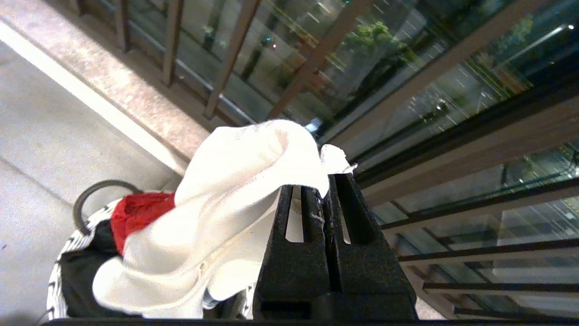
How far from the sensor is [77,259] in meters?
0.507
